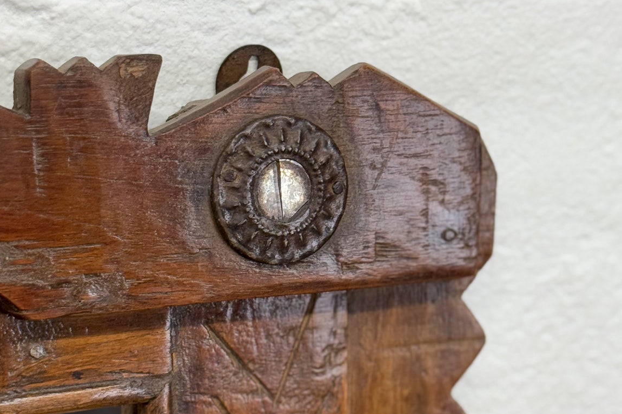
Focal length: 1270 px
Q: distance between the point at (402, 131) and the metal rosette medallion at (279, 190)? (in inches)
1.7
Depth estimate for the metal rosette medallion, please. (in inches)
14.0
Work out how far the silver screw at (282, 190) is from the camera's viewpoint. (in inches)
14.0
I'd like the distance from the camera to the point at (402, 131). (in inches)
14.6
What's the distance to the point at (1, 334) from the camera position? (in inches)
13.8
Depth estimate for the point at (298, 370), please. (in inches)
15.4
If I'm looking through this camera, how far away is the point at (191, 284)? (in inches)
14.0
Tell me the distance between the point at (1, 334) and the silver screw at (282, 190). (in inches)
3.5
